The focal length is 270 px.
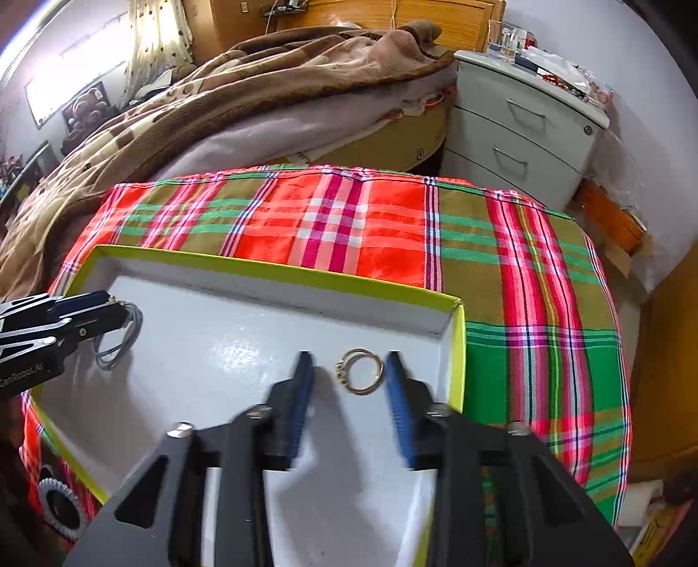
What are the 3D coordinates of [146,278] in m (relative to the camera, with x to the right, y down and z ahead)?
(-0.151, -0.011, 0.162)

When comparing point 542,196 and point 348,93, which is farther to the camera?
point 542,196

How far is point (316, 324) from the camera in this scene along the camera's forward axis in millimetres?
141

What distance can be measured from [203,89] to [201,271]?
0.892 metres

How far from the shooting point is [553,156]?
0.424 meters

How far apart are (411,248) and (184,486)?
0.164m

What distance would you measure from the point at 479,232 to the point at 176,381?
21.7 centimetres

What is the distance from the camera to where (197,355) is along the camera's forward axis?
13.3 centimetres

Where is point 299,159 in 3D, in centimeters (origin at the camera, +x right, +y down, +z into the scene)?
(-8.9, -24.8, 45.3)

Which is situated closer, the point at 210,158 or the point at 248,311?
the point at 248,311

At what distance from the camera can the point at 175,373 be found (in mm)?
127

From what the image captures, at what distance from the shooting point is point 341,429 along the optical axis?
113 mm

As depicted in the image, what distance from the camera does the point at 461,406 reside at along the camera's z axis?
0.087m

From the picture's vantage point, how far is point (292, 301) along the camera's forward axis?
0.142m

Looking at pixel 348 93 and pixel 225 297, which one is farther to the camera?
pixel 348 93

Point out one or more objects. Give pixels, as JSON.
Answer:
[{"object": "grey cord", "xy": [122, 340]}, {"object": "gold ring", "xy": [360, 371]}]

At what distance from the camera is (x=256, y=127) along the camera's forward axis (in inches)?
14.28

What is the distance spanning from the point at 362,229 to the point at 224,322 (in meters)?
0.105
